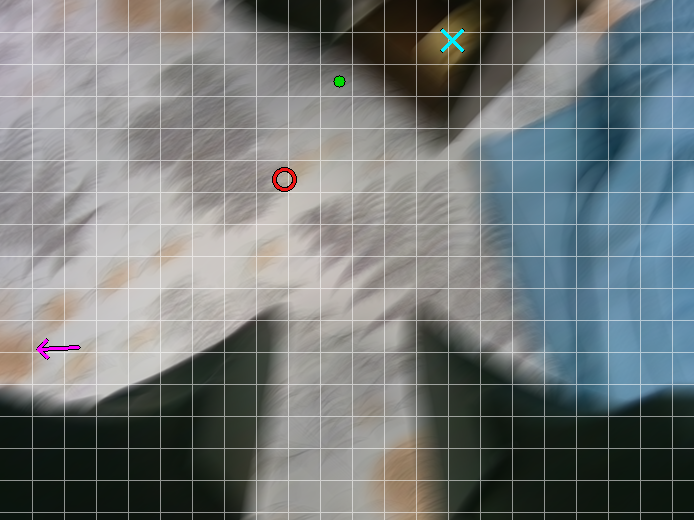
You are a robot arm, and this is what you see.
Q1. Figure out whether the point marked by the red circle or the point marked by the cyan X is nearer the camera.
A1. The point marked by the cyan X

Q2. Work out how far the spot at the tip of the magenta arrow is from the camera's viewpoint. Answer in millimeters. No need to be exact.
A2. 261 millimeters

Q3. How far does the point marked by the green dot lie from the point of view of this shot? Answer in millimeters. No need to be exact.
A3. 276 millimeters

